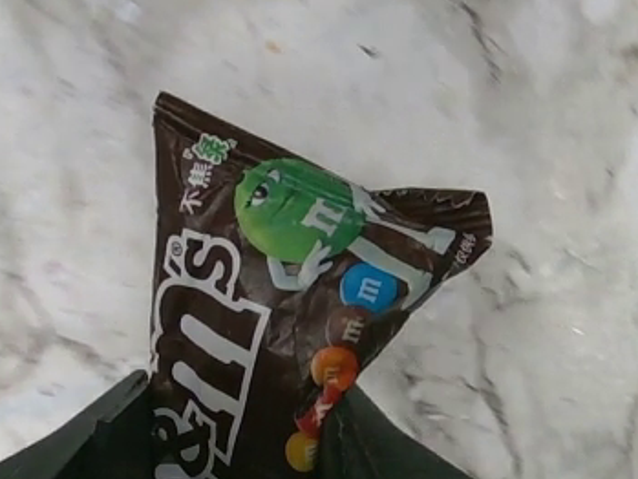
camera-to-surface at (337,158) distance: 8 inches.
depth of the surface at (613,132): 8 inches.
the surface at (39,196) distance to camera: 8 inches.
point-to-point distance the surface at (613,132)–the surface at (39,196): 6 inches.
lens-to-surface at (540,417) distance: 8 inches.
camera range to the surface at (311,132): 8 inches.
